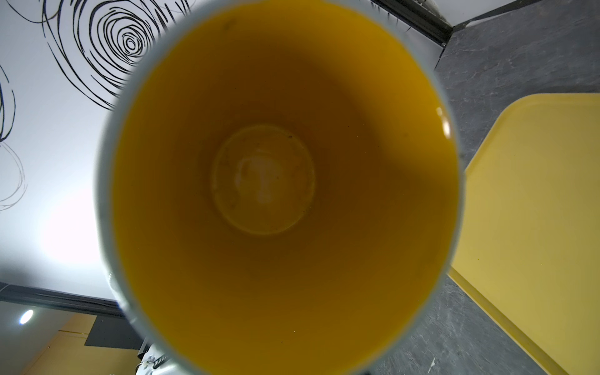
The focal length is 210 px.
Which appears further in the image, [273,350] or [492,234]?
[492,234]

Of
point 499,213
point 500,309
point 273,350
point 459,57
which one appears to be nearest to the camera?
point 273,350

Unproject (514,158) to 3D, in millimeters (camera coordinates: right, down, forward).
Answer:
(320, -37, 303)

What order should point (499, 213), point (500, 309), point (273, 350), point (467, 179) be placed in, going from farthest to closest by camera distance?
1. point (467, 179)
2. point (499, 213)
3. point (500, 309)
4. point (273, 350)

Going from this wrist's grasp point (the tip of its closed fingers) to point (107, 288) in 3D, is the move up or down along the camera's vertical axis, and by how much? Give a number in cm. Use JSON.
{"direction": "down", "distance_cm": 24.1}

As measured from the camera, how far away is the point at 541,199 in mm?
265

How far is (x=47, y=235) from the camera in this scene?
567mm

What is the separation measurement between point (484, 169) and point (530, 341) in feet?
0.712

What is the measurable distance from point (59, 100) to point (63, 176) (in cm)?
17.4

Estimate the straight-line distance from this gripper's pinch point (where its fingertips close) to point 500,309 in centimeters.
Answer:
33.6

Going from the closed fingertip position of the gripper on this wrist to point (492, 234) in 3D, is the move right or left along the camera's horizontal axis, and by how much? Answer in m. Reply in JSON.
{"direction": "right", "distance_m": 0.288}

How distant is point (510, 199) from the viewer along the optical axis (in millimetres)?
294

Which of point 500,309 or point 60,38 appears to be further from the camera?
point 60,38

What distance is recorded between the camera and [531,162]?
0.284 m

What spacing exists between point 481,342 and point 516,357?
3.6 centimetres

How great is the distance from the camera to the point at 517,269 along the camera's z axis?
0.875 ft

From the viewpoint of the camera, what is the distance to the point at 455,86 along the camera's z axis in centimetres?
43.7

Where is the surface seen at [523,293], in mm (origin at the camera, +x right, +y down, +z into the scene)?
(281, 123, 255)

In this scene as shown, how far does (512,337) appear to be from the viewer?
24.4 cm

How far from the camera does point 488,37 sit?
1.312 feet

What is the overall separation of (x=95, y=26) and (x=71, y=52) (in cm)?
7.8

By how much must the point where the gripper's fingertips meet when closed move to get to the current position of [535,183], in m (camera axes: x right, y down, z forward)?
(0.318, -0.054, 0.180)

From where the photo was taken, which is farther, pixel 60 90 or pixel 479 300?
pixel 60 90

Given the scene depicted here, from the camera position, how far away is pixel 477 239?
0.318 m

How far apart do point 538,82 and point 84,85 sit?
33.87 inches

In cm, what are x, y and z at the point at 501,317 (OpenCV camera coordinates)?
(26.3, 15.5, 26.5)

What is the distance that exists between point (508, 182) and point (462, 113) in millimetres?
165
